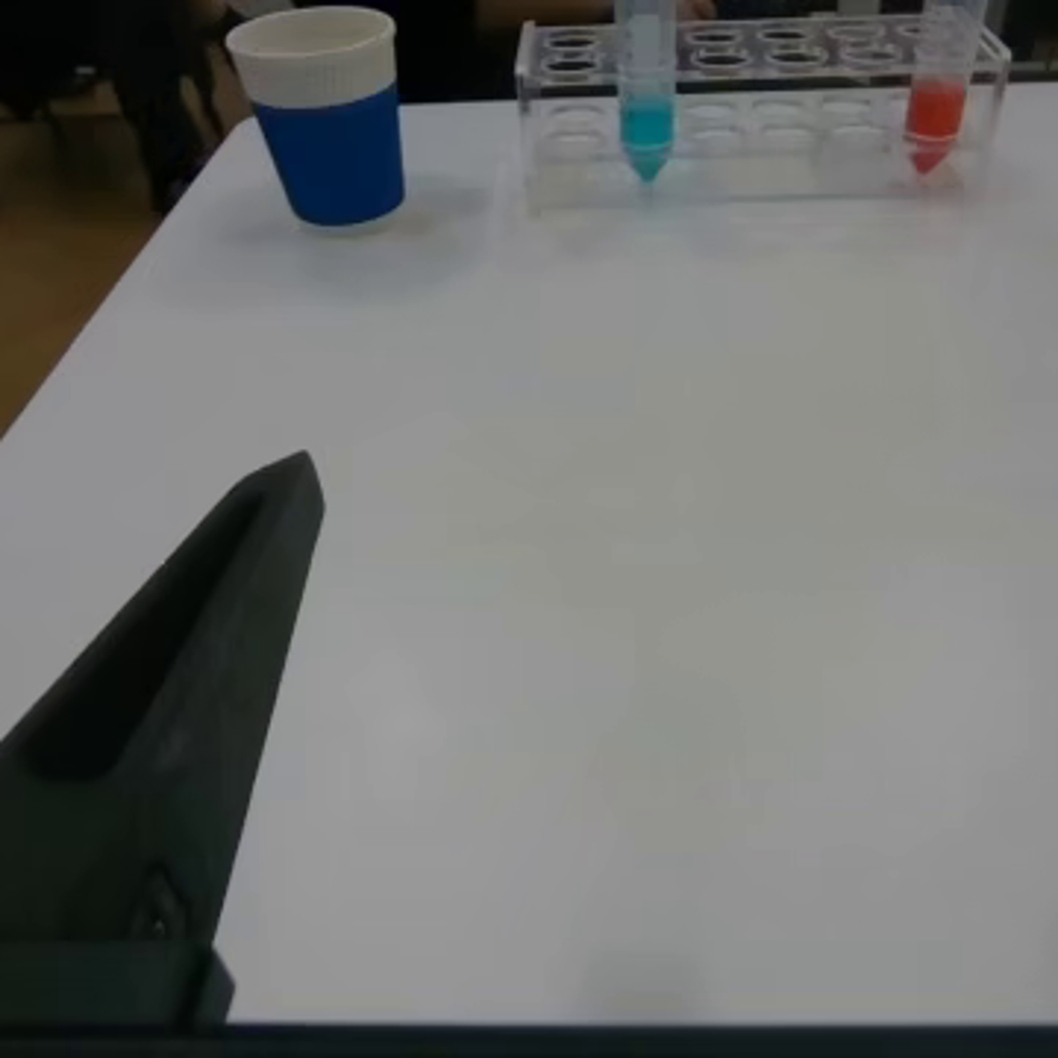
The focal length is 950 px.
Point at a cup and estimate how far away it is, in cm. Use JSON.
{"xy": [318, 69], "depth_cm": 41.9}
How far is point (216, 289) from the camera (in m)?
0.447
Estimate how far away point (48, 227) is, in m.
2.144
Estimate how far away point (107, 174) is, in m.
2.342
